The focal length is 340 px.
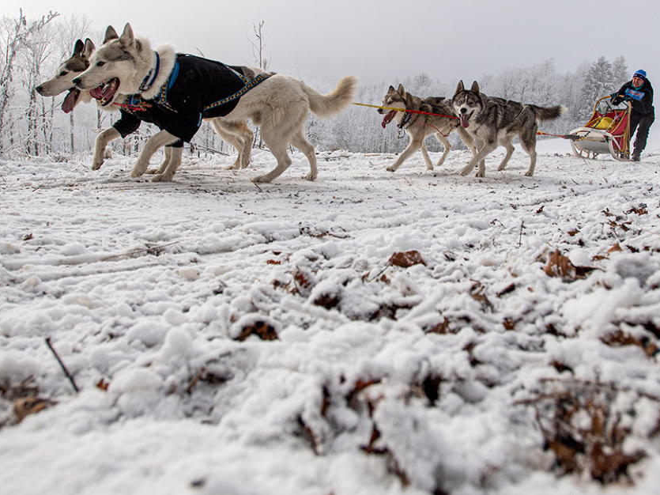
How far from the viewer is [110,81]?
13.7ft

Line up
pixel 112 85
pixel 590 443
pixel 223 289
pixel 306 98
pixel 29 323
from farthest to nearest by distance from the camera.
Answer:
pixel 306 98 → pixel 112 85 → pixel 223 289 → pixel 29 323 → pixel 590 443

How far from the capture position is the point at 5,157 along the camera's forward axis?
17.7 feet

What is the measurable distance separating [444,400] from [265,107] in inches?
196

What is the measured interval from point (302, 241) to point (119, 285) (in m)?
1.09

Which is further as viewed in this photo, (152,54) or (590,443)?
(152,54)

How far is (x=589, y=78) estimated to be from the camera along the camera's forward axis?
4264cm

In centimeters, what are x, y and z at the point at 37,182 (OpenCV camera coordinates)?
(-348, -78, 390)

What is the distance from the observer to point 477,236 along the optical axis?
2.29 m

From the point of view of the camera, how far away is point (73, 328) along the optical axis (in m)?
1.12

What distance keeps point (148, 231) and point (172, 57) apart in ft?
10.9

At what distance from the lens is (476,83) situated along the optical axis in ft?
21.3

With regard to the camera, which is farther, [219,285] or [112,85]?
[112,85]

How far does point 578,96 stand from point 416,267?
6498 centimetres

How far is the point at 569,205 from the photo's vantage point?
3352 mm

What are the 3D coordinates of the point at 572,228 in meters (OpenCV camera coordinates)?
(1.61, -0.13, 2.38)

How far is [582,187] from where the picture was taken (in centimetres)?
506

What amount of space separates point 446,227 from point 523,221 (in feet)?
1.92

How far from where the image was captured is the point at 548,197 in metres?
4.13

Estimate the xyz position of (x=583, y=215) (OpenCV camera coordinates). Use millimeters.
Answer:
(1974, -250, 2807)

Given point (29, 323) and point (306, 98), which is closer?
point (29, 323)

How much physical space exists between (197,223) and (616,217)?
120 inches

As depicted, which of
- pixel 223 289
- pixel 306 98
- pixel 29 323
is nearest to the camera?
pixel 29 323
